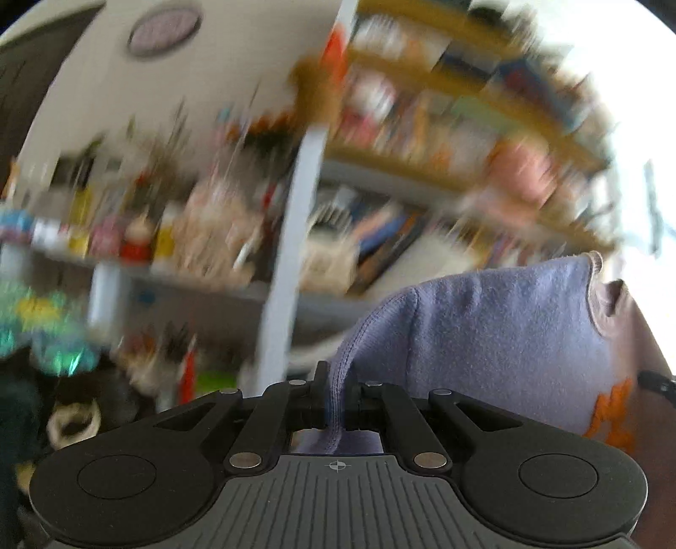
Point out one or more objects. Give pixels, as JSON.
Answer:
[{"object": "sweater", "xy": [499, 338]}]

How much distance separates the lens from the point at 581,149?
0.69m

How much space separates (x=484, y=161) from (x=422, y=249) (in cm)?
34.1

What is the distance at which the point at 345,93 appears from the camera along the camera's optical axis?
0.55 m

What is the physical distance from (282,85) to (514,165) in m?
0.65

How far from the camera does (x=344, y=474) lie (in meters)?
0.06

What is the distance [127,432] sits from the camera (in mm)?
61

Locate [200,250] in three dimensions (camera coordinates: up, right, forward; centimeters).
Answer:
(7.0, -23.3, 49.6)

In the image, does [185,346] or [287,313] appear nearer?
[287,313]

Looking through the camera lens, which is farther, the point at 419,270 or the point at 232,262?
the point at 419,270

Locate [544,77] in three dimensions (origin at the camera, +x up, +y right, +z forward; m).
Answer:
(0.632, 0.606, 0.618)

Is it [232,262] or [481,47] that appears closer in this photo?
[232,262]

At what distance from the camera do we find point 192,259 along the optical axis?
1.630 feet

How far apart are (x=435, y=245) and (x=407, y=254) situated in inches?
2.37

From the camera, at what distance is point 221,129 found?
26.10 inches

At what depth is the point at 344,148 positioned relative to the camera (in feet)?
1.90

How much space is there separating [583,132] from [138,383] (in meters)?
1.36

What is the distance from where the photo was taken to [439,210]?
64.9 cm
